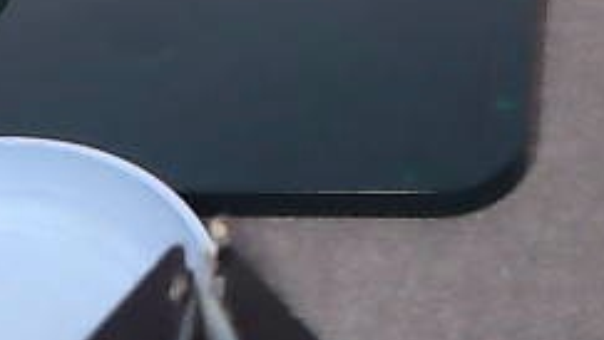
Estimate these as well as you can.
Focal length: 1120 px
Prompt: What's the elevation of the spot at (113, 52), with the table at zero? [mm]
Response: 0

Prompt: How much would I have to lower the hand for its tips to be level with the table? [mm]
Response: 125

